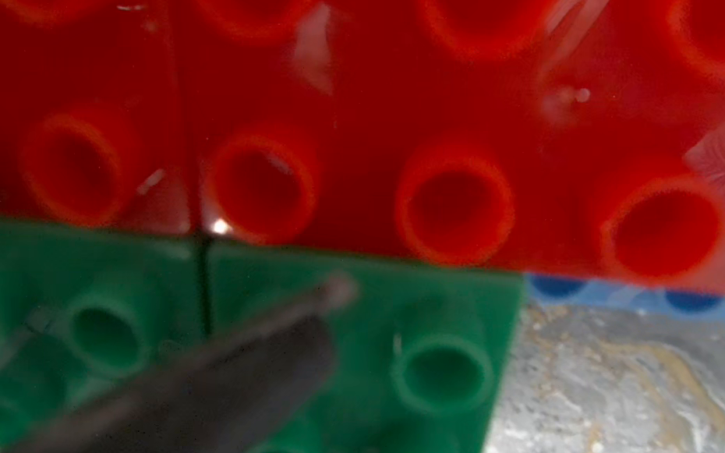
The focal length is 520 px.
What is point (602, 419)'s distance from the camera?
11.1cm

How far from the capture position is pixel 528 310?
0.100m

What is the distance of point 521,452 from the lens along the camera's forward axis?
0.117 m

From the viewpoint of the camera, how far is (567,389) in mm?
108

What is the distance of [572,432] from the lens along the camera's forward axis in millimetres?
113

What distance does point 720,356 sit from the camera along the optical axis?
10.1 centimetres
